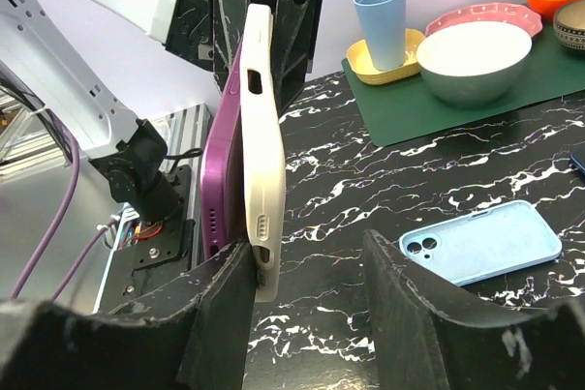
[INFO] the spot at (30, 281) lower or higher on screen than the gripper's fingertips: lower
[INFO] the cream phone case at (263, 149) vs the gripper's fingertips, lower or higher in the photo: higher
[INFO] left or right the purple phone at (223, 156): left
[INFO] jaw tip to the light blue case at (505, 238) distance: 33cm
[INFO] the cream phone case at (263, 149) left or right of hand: left
